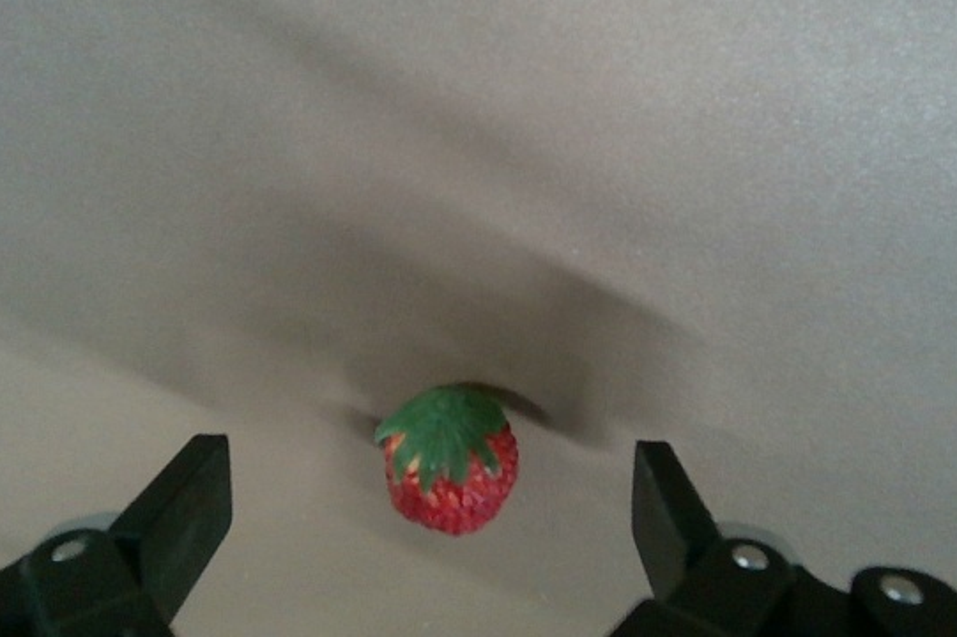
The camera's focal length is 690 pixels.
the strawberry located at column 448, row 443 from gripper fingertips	2 centimeters
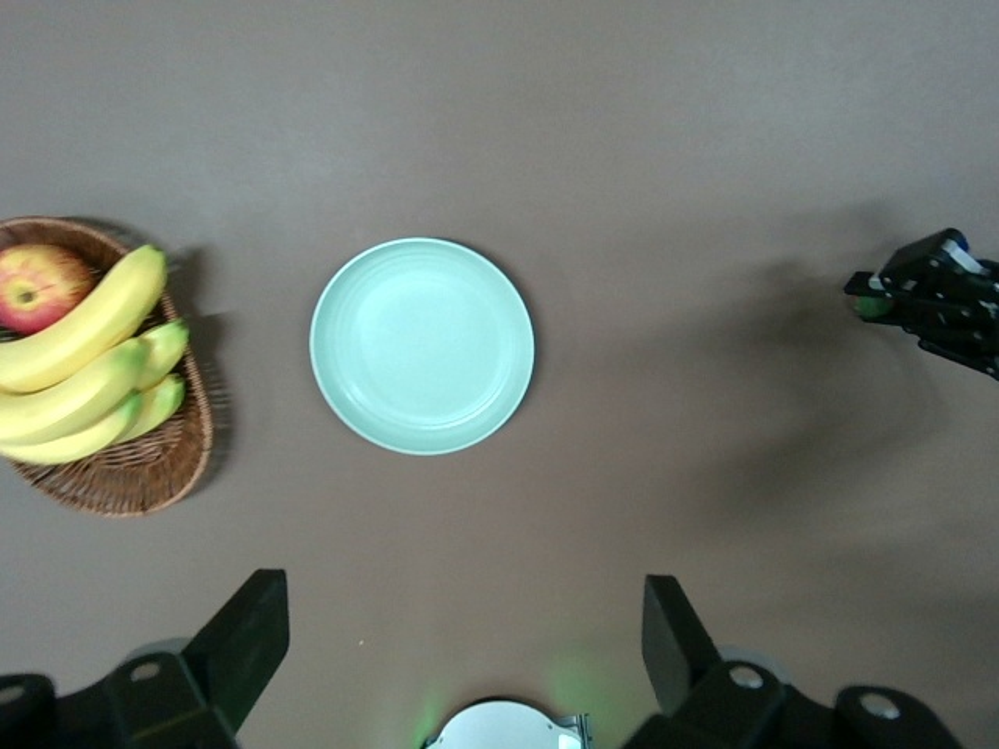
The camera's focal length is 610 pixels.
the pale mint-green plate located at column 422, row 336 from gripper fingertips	41 centimeters
